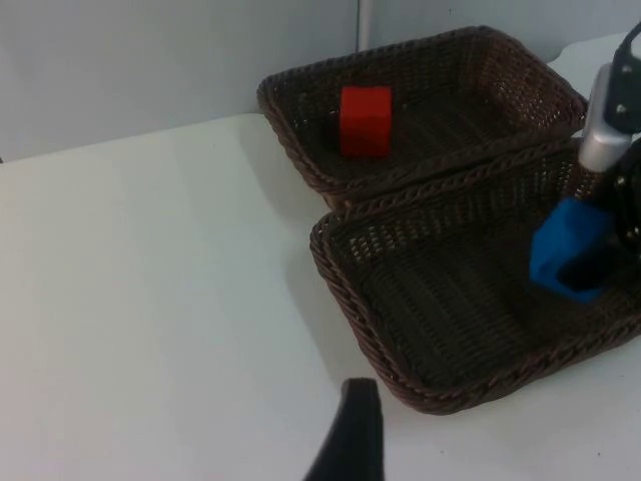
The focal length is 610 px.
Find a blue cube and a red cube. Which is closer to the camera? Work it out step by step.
Blue cube: at (568, 259), depth ≈ 44.5 cm
Red cube: at (366, 120), depth ≈ 58.5 cm
Compare the depths: 44.5 < 58.5
Closer: blue cube
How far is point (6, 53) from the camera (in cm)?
56.7
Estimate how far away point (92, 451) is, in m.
0.44
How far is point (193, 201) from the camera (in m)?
0.61
